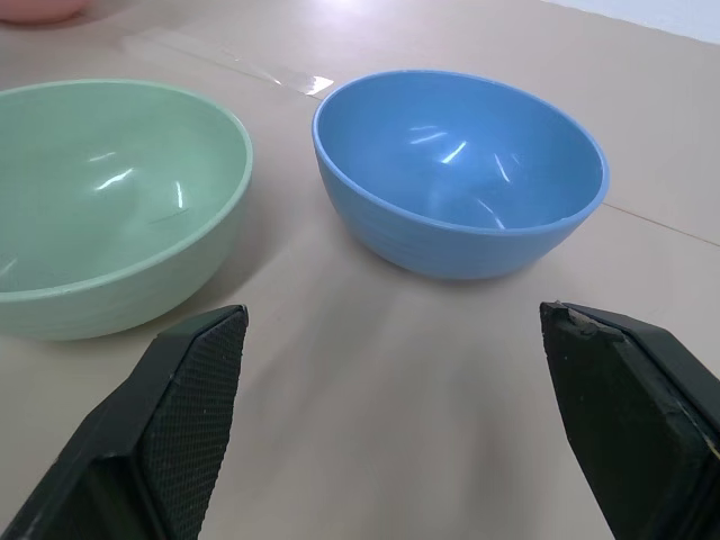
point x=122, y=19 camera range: 403 millimetres
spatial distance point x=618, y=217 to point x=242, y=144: 227 millimetres
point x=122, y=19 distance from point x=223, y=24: 91 millimetres
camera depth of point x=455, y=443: 164 millimetres
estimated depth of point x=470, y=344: 194 millimetres
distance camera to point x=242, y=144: 186 millimetres
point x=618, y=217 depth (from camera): 269 millimetres
